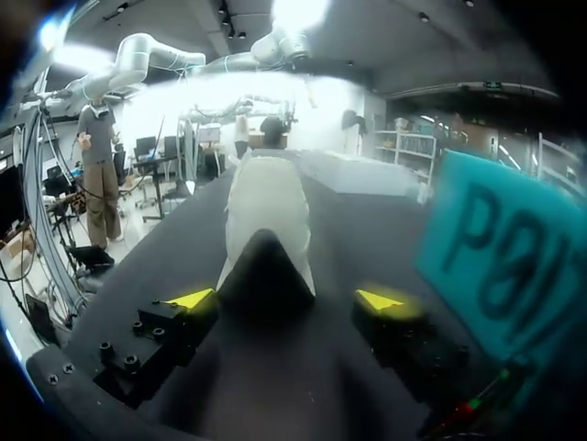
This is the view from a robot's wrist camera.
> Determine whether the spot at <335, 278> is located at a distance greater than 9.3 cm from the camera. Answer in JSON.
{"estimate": true}
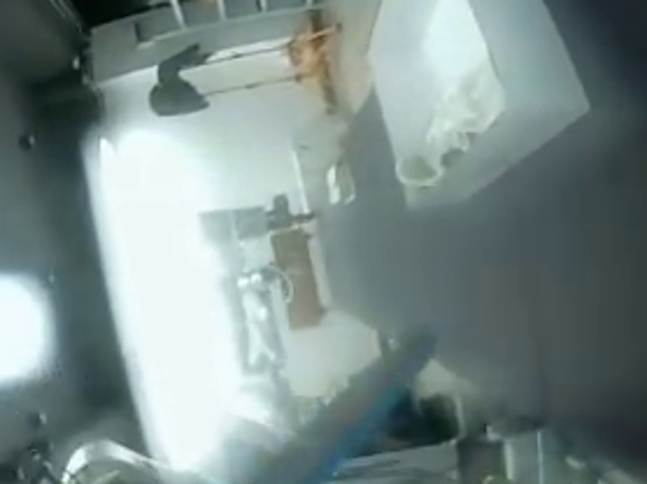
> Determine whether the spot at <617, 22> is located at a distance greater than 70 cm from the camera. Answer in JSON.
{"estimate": false}
